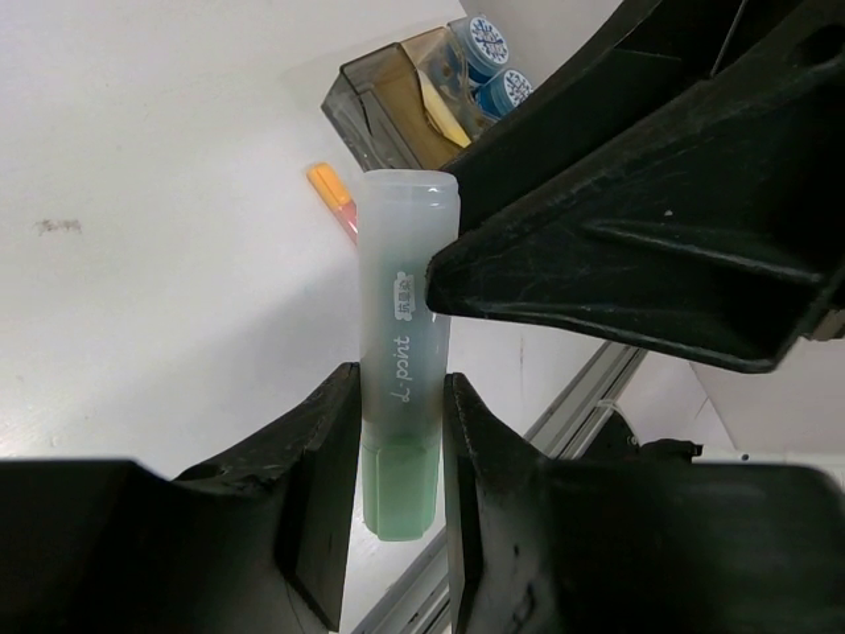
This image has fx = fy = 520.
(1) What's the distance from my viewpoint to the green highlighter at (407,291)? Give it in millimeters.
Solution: Close to 125 mm.
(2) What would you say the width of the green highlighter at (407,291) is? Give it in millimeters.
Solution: I'd estimate 22 mm.
